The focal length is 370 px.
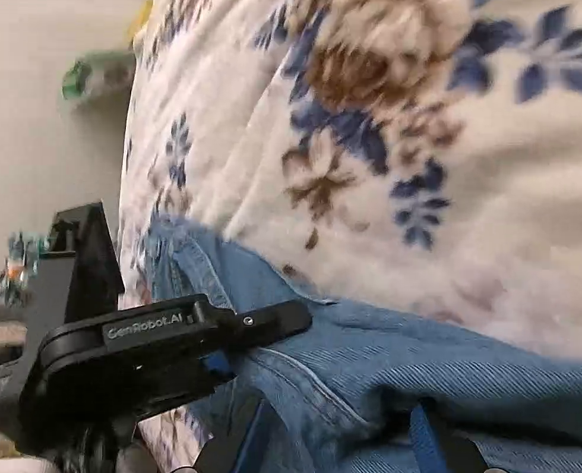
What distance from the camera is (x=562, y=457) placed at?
3.33 inches

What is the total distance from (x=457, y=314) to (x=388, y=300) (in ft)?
0.137

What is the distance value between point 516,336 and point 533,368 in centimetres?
3.7

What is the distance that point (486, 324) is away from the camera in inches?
5.51

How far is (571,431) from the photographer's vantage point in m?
0.085

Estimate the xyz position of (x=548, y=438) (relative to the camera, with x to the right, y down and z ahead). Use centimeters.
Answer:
(9.3, 6.9, 9.3)

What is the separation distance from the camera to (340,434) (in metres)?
0.132

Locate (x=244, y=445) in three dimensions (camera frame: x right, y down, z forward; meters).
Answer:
(-0.014, 0.054, 0.085)

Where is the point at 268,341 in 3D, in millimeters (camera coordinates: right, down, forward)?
(-12, 52, 179)

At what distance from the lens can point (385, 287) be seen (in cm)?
18.8

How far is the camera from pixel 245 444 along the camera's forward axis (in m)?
0.085

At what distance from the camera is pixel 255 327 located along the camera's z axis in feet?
0.562

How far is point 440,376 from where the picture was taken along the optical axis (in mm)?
115

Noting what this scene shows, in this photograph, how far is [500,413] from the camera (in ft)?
0.326

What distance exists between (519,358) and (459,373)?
2.2 centimetres
